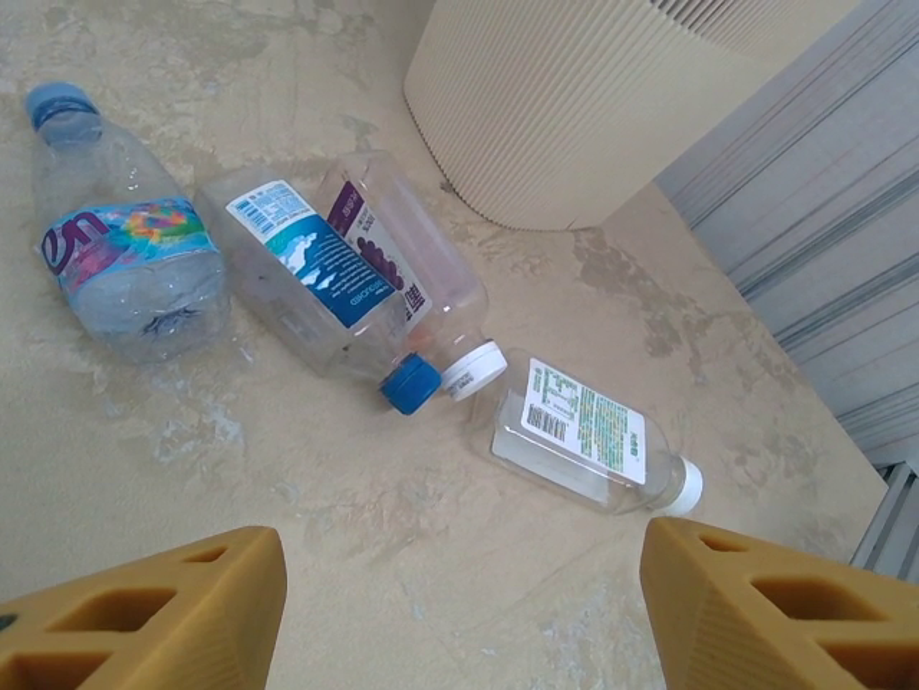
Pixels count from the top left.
Jaw opening for the white cap seen at (483, 365) (millimetres)?
Answer:
21 millimetres.
will need to grip the bottle seen at (135, 265), how wide is it
(Unit: millimetres)
Answer:
69 millimetres.
How do the white cap seen at (483, 365) and the colourful label seen at (273, 212) compare in size? Which is bigger?
Answer:
The colourful label.
I want to know how far the bottle seen at (135, 265) is from the camera. (Unit: millimetres)
Answer:
246 millimetres.
Find the distance between the white cap seen at (483, 365) and the bottle seen at (135, 265). (Unit: millimetres)
Answer:
179 millimetres.
